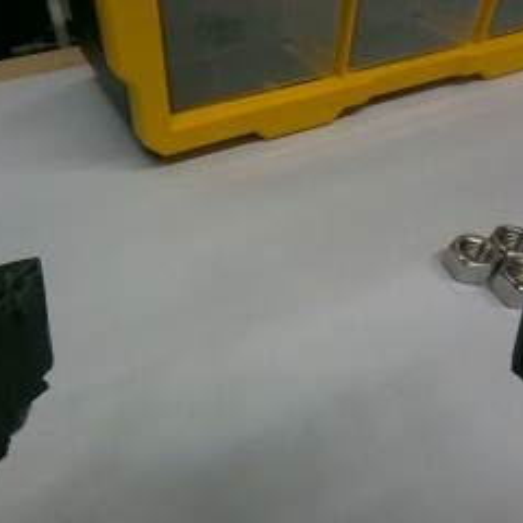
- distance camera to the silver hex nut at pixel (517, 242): 21.4 centimeters
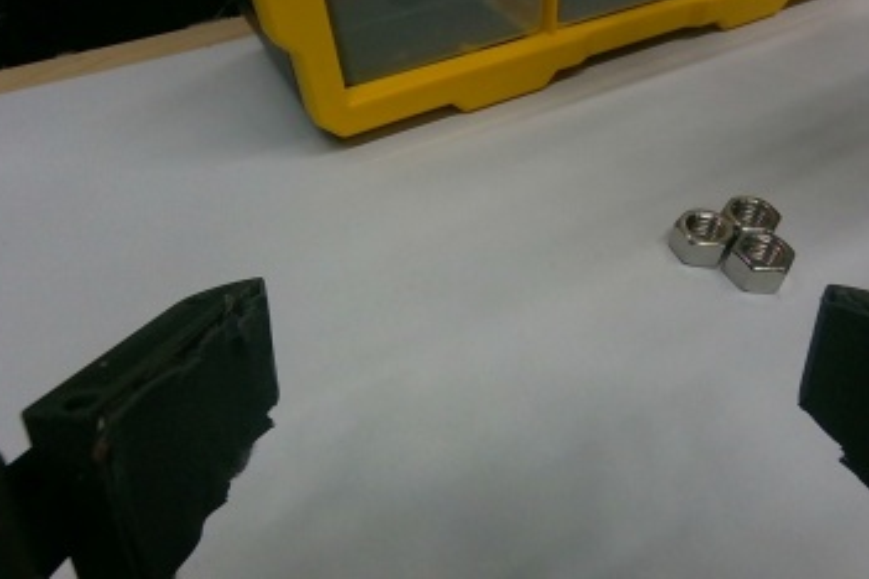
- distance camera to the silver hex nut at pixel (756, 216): 21.0 centimeters
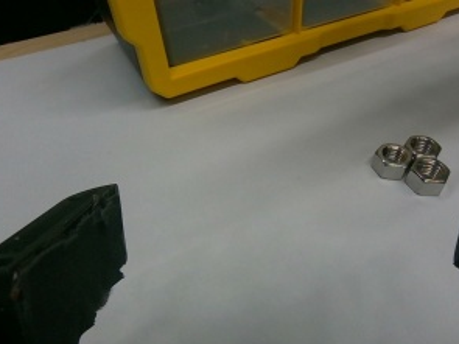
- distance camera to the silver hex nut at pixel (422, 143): 21.2 centimeters
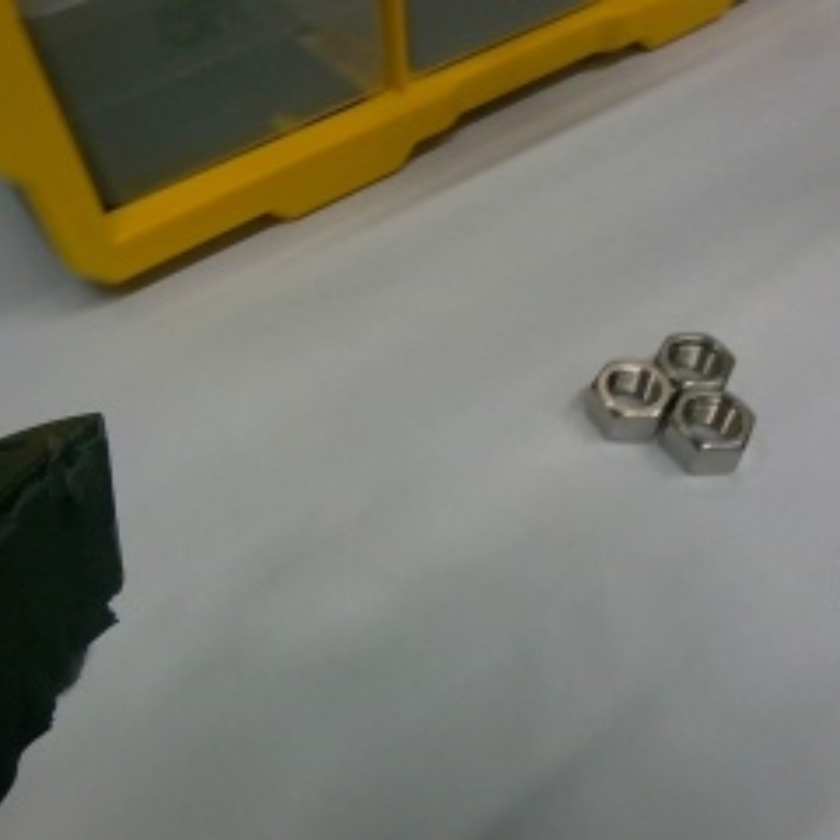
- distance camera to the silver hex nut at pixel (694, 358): 21.8 centimeters
